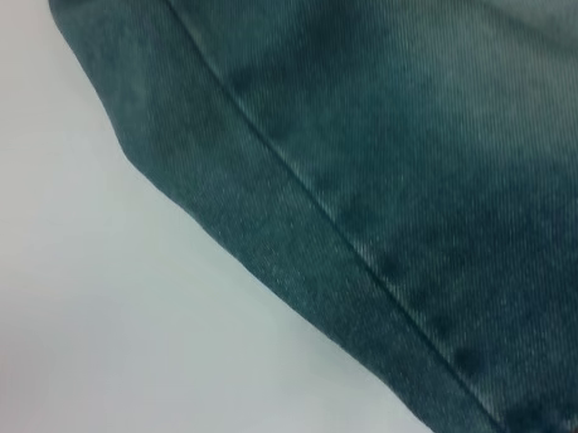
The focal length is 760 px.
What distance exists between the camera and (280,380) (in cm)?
24.6

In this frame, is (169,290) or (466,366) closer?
(466,366)

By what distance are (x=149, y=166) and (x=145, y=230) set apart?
0.089ft

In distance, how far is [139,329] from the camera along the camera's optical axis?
0.871ft

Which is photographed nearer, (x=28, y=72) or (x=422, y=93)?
(x=422, y=93)

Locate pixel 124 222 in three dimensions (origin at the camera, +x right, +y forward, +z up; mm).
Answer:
(-59, 274, -2)

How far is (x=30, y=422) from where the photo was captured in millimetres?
273

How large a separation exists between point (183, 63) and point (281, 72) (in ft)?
0.109

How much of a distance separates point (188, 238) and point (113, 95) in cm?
5.5

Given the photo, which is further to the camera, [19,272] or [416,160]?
[19,272]

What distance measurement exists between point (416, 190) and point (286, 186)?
0.041 meters

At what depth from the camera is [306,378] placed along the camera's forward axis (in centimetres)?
24.4

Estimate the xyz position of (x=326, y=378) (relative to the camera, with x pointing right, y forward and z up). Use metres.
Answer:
(0.012, 0.242, -0.052)

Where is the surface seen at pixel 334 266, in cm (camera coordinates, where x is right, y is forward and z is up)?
(1.4, 23.8, -1.6)

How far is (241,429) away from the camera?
248 mm

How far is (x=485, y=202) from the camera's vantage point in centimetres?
22.9

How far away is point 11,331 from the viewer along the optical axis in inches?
11.08

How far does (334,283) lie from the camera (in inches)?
9.37

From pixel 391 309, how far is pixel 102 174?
11.8 centimetres

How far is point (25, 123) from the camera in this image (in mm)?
294

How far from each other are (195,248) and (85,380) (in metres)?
0.061
